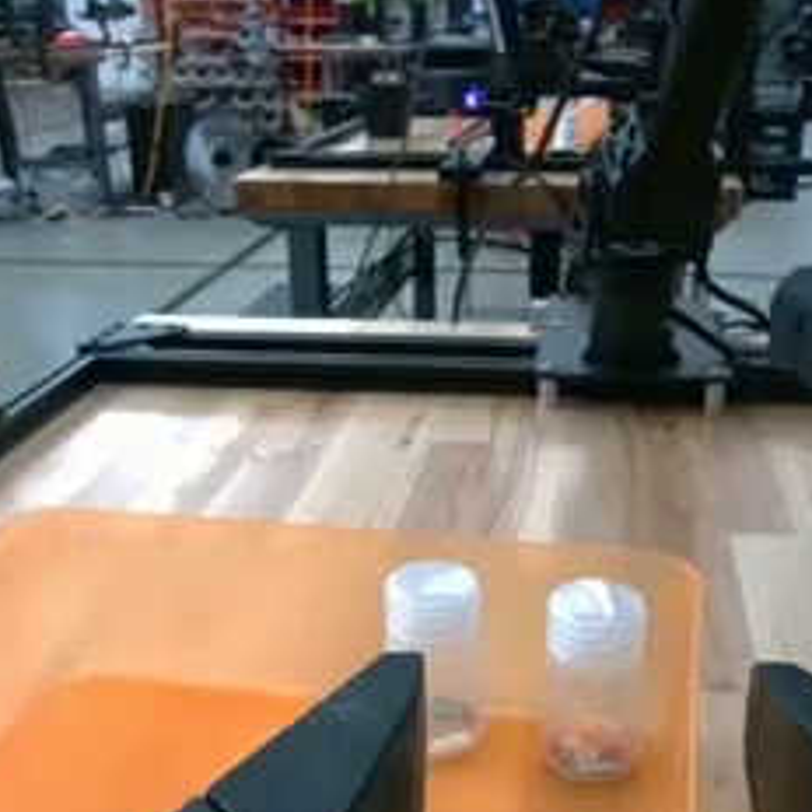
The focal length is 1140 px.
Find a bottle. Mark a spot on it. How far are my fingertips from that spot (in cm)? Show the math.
Where the fingertips would meet: pixel (604, 723), depth ≈ 11.0 cm
Bottle: pixel (596, 614), depth ≈ 36.6 cm
Forward = object depth − fingertip depth = 36.6 − 11.0 = 25.6 cm
Right of the fingertips ≈ 2.1 cm
Down from the fingertips ≈ 1.0 cm
Straight-line distance = √(forward² + right² + down²) = √(25.6² + 2.1² + 1.0²) = 25.7 cm
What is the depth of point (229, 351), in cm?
79.7
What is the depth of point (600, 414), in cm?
72.1
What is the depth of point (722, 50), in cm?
58.2
